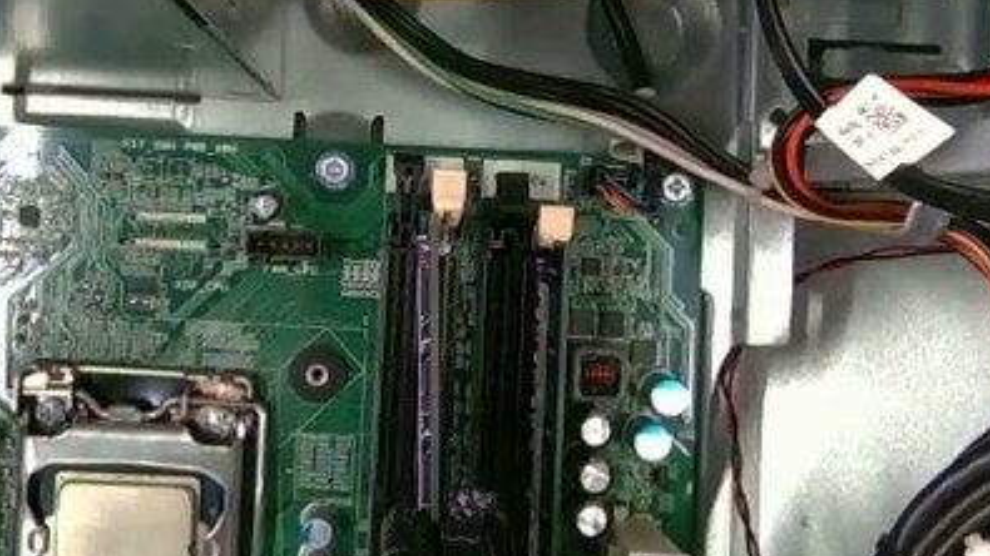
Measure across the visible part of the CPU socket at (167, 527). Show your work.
Real size ≈ 4.9 cm
Edge pixels: (19, 523), (257, 530)
Size in the image = √((257 − 19)² + (530 − 523)²) = 238 px
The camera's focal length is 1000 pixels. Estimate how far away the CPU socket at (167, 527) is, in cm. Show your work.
Distance = focal length × real size / size in the image = 1000 × 4.9 / 238 = 20.6 cm
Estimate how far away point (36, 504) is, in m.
0.205
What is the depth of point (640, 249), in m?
0.213
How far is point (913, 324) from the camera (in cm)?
22.5
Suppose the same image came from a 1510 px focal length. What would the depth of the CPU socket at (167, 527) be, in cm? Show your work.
Distance = focal length × real size / size in the image = 1510 × 4.9 / 238 = 31.1 cm
